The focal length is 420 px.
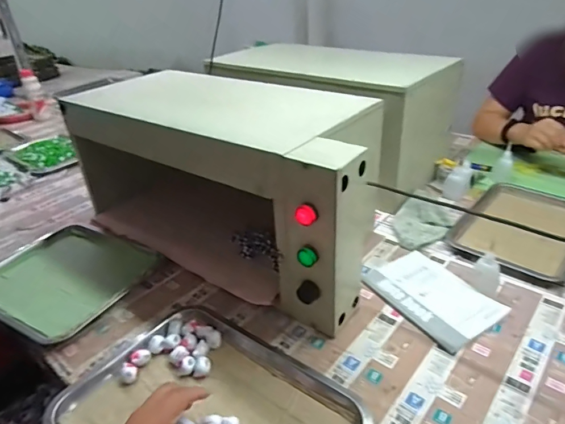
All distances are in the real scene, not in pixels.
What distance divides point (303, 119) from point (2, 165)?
0.958 m

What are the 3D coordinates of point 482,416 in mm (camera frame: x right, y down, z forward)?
(245, 251, 510)

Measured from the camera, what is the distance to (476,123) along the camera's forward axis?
3.904ft

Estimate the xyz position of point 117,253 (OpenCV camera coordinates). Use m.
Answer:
(-0.316, 0.079, 0.800)

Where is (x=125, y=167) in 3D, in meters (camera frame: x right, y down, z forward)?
(-0.319, -0.091, 0.848)

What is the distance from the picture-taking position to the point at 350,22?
221.9 centimetres

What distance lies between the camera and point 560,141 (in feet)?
3.031

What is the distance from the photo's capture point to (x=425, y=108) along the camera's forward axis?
0.847 m

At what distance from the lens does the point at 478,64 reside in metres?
1.990

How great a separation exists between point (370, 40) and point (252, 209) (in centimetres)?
171.8

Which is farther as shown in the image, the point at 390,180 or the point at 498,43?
the point at 498,43

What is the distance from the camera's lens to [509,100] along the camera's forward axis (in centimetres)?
112.4

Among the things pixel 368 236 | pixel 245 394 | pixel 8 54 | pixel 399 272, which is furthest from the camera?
pixel 8 54

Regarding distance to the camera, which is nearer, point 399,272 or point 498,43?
point 399,272

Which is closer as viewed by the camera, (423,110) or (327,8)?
(423,110)

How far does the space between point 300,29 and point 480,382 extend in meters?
2.172

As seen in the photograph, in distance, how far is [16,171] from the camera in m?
1.168

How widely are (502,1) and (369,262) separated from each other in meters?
1.752

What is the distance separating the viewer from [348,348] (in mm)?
605

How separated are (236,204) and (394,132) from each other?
1.131ft

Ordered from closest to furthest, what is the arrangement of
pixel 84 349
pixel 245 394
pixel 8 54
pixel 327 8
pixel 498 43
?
pixel 245 394
pixel 84 349
pixel 8 54
pixel 498 43
pixel 327 8

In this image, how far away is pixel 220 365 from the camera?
0.577 metres

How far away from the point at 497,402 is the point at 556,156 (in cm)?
75.0
